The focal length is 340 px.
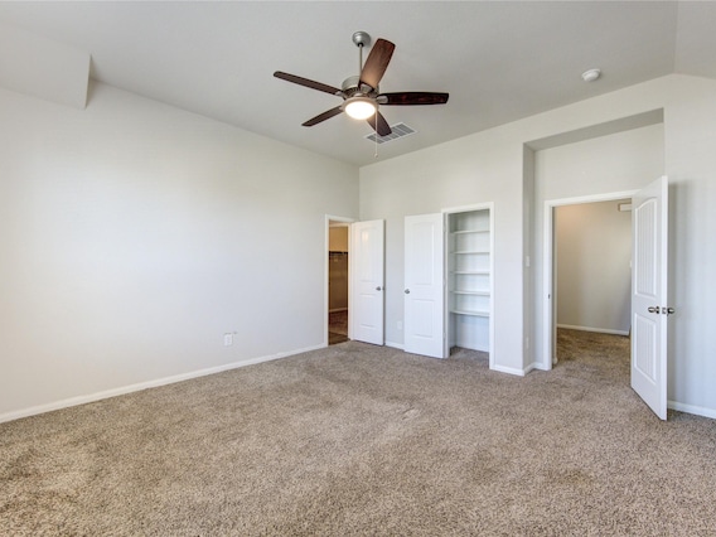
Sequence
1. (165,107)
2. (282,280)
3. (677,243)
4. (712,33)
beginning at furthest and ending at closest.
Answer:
(282,280)
(165,107)
(677,243)
(712,33)

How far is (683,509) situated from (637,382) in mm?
1894

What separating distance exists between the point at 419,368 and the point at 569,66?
11.4 ft

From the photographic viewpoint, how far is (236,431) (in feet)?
8.69

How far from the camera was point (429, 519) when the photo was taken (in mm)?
1721

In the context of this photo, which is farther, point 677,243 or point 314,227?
point 314,227

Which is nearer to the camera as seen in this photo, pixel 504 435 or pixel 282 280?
pixel 504 435

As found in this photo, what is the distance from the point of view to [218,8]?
231 centimetres

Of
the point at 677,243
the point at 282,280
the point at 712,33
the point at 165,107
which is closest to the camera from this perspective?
the point at 712,33

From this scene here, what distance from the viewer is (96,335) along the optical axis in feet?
10.6

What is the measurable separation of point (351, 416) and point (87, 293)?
2.71 metres

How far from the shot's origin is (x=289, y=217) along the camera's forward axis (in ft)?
15.9

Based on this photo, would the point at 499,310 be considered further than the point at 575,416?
Yes

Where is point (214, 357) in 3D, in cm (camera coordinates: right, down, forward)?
(-172, 107, 408)

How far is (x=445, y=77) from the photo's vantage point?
311 cm

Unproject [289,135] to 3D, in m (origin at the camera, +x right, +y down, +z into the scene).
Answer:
(-0.91, -1.76, 4.49)

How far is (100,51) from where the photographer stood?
278 centimetres

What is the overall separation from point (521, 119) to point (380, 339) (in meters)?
3.64

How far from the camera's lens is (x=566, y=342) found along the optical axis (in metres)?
5.65

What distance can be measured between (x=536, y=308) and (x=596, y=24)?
9.85 ft

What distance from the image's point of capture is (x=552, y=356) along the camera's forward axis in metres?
4.37

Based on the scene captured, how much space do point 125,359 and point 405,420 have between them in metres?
2.82

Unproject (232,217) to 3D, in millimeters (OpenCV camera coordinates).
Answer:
(-1570, -638, 4244)
